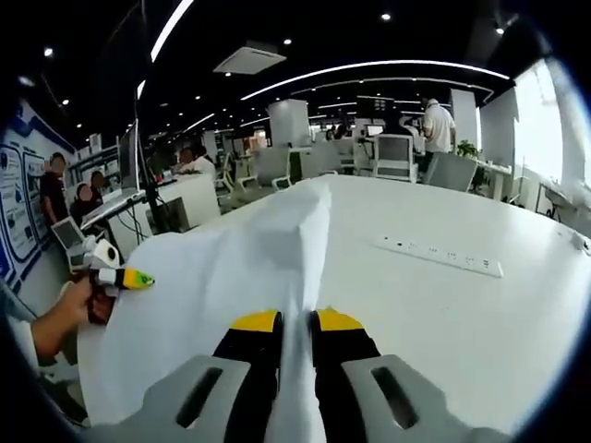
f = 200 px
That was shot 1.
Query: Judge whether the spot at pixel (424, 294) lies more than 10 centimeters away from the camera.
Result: yes
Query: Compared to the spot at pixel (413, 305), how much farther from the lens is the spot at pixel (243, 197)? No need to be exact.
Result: ~196 centimeters
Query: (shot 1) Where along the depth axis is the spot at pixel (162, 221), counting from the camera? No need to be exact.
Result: ~69 centimeters
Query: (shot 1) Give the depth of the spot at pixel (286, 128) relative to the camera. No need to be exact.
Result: ~610 centimeters
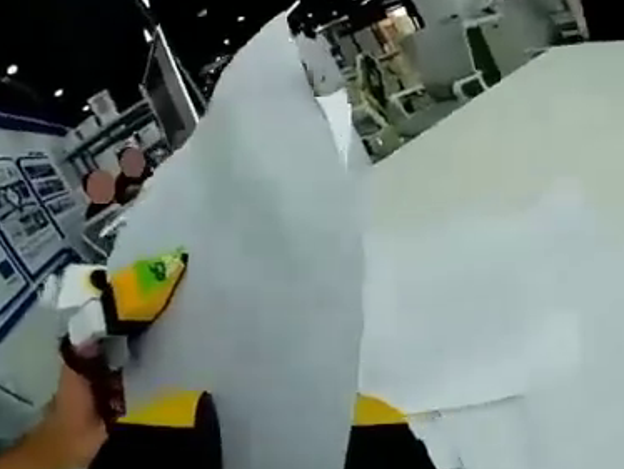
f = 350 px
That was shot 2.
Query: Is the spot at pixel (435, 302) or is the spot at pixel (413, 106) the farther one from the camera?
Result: the spot at pixel (413, 106)
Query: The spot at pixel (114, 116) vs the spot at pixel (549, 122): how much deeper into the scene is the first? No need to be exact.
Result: ~364 centimeters
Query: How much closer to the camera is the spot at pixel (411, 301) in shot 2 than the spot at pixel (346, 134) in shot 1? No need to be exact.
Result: 344 centimeters
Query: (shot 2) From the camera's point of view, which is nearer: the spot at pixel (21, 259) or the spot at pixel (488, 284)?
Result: the spot at pixel (488, 284)
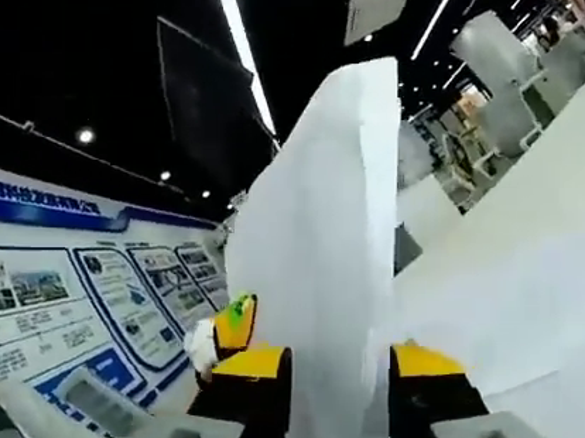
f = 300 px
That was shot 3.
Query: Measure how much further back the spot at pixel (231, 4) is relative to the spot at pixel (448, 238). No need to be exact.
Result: ~126 centimeters
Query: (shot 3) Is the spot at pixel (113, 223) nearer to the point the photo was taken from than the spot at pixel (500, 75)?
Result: yes
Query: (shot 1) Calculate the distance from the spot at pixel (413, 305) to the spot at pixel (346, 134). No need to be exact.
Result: ~411 centimeters
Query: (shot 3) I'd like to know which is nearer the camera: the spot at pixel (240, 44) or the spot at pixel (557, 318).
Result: the spot at pixel (557, 318)
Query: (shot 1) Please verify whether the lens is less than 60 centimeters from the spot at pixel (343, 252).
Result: yes
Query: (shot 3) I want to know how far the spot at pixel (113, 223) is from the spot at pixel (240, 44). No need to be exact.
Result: ~205 centimeters
